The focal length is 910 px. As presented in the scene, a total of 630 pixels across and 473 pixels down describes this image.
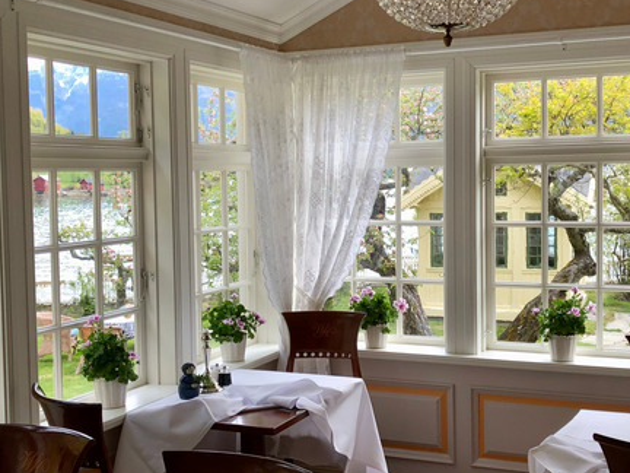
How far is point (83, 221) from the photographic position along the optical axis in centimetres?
398

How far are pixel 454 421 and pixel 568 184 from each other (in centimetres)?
136

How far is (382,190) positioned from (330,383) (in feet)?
4.58

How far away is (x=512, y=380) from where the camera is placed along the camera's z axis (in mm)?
4608

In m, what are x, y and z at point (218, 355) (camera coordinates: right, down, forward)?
(-0.51, 0.63, 4.82)

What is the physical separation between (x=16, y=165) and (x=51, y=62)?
61cm

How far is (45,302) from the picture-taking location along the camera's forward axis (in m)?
3.75

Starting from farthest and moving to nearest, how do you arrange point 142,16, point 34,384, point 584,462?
point 142,16
point 34,384
point 584,462

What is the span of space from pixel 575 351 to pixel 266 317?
5.64 feet

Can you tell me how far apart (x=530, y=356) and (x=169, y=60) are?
2327 millimetres

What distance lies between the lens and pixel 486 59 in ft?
15.2

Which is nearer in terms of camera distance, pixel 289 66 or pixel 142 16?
pixel 142 16

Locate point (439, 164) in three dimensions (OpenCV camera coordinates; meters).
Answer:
(0.67, -0.39, 4.91)

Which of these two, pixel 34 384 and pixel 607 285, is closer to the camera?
pixel 34 384

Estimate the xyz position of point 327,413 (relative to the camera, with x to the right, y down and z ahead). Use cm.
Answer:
(5, 77, 392)

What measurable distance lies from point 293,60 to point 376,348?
164cm

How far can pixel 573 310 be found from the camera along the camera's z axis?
4513mm

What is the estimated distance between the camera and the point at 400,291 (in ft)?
16.6

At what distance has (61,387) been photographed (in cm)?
385

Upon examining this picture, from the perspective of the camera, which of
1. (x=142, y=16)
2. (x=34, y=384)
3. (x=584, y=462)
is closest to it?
(x=584, y=462)

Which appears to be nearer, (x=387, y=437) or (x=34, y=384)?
(x=34, y=384)

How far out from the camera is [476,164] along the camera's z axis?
15.5 feet

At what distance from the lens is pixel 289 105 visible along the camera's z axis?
16.4 ft
